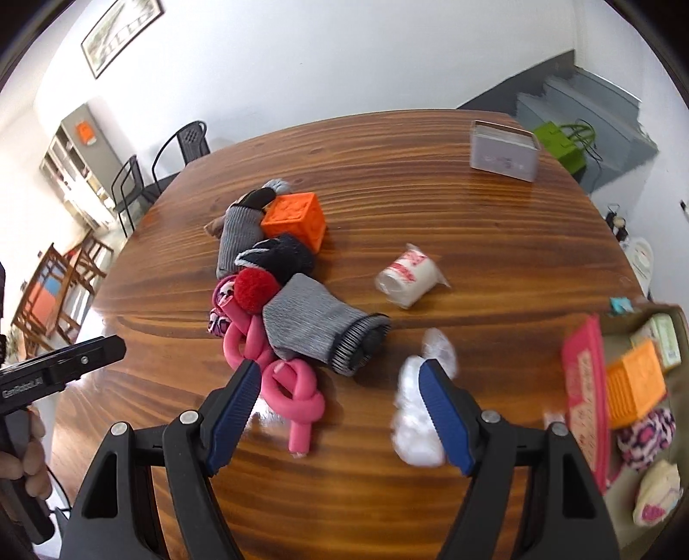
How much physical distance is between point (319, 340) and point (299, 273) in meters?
0.09

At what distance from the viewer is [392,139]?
44.0cm

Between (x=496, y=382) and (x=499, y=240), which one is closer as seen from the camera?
(x=496, y=382)

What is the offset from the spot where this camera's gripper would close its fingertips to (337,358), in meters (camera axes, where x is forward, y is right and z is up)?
(0.046, -0.002, -0.007)

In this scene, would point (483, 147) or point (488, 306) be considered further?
point (483, 147)

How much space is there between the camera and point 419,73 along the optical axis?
1182 mm

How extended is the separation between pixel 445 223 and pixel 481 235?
1.77 inches

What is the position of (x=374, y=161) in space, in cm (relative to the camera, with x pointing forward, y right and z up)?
(39.9, 6.0, 22.0)

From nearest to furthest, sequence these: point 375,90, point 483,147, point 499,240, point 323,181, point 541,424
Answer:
point 541,424
point 499,240
point 483,147
point 323,181
point 375,90

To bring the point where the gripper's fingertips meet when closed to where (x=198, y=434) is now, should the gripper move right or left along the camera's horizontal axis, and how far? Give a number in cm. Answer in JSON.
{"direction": "left", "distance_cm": 4.6}

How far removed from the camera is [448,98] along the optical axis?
1269 millimetres

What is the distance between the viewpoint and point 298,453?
183 millimetres

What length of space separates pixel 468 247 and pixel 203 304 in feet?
1.05

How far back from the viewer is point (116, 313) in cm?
35.3

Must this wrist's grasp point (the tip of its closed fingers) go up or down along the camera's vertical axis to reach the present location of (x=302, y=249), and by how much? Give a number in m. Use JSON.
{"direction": "up", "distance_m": 0.081}

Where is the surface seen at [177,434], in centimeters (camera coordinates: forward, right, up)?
(6.2, -5.0, -4.4)

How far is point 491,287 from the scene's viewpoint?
0.739 feet

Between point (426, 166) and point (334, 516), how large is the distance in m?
0.45

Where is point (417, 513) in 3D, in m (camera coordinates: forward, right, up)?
(0.136, 0.057, -0.159)

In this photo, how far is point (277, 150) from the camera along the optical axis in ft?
1.73

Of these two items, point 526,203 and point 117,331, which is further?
point 117,331

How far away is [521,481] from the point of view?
0.411 ft

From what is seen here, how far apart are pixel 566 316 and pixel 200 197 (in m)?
0.65

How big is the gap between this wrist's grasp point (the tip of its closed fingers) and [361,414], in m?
0.09

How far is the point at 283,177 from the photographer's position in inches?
17.18

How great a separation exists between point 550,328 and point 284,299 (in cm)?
24.3

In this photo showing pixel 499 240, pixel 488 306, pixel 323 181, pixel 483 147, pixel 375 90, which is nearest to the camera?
pixel 488 306
